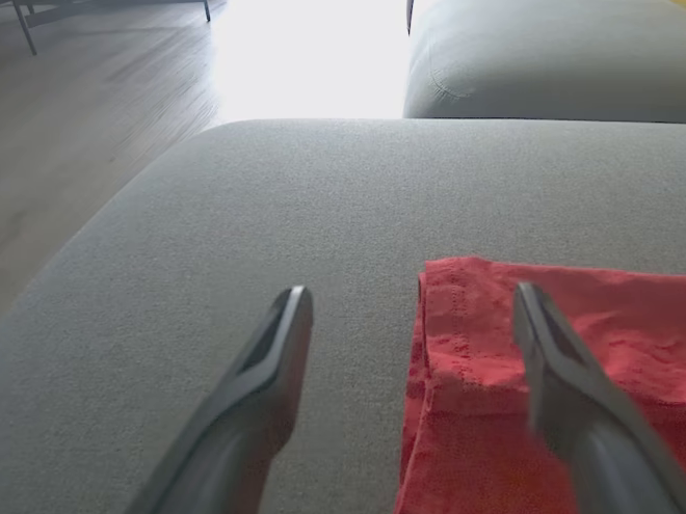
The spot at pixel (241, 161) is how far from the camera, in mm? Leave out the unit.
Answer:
419
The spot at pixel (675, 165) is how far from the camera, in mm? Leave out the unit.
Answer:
343
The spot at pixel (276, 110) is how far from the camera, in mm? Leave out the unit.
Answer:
1420
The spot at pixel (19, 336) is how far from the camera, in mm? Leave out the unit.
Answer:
298
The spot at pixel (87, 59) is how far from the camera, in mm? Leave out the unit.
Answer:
1809
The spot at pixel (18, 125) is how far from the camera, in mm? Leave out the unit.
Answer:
1420
